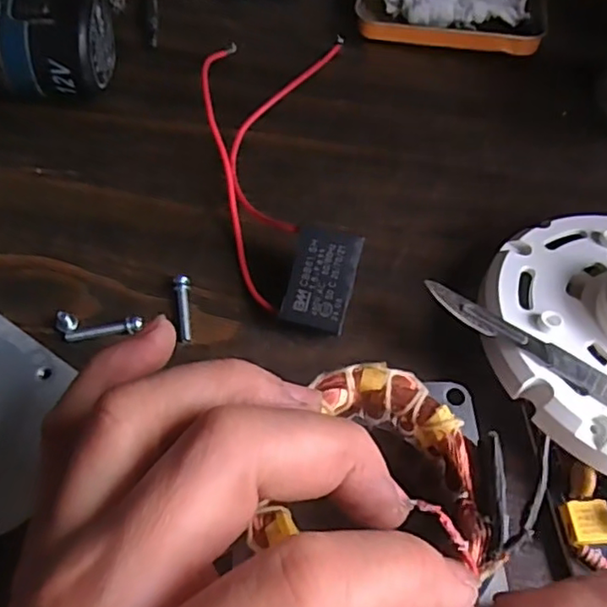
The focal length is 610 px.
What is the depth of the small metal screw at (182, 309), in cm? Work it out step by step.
Endpoints: (181, 275), (182, 343)
True size ≈ 2.6 cm
Size in pixels = √((182 − 181)² + (343 − 275)²) = 68 px
Distance from the camera = focal length × true size ÷ size in pixels = 610 × 2.6 ÷ 68 = 23.3 cm
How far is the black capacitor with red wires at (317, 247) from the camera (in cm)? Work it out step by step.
Endpoints: (307, 67), (337, 336)
True size ≈ 11.2 cm
Size in pixels = √((337 − 307)² + (336 − 67)²) = 271 px
Distance from the camera = focal length × true size ÷ size in pixels = 610 × 11.2 ÷ 271 = 25.2 cm
